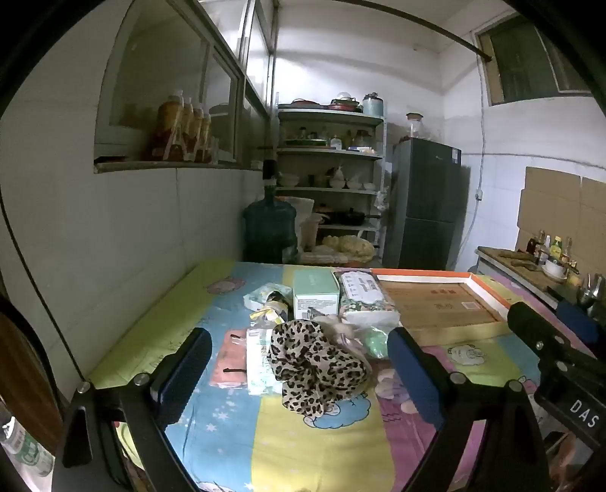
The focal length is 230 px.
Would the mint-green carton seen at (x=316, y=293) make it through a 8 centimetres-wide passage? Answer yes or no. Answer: Yes
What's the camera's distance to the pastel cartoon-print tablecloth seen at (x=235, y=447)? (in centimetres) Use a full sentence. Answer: Looking through the camera, the pastel cartoon-print tablecloth seen at (x=235, y=447) is about 16.3 centimetres away.
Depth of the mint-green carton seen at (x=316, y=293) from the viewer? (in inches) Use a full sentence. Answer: From where the picture was taken, the mint-green carton seen at (x=316, y=293) is about 12.7 inches away.
